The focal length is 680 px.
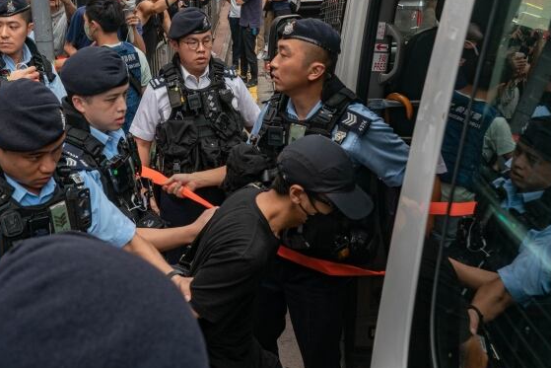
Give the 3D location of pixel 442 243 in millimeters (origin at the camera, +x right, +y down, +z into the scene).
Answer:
(432, 153, 1799)

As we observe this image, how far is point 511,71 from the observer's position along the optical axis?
1732 millimetres

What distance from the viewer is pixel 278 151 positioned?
351 cm

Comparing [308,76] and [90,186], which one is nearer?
[90,186]

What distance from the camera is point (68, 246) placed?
3.32 feet

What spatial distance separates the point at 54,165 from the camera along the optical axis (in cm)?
238

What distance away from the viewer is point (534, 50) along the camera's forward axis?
1.69m

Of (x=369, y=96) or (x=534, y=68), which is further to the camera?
(x=369, y=96)

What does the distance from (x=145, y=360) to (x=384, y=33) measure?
2928 millimetres

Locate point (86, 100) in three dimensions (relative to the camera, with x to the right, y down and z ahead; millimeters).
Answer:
(-954, -422, 3359)

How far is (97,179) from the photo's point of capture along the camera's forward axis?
115 inches

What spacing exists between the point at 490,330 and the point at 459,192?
358 millimetres

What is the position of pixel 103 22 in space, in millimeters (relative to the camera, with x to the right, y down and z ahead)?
(-1264, -1192, 4903)

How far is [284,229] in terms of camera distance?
8.71ft

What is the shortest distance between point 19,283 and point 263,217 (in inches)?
64.1

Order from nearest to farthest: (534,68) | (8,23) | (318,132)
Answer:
(534,68), (318,132), (8,23)

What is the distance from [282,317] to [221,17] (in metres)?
20.4

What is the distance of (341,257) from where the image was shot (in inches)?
126

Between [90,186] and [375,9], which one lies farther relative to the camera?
[375,9]

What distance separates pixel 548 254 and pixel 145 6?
608cm

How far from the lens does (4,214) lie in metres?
2.25

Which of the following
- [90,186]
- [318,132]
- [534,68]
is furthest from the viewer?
[318,132]

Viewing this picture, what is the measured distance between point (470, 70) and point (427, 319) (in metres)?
0.66
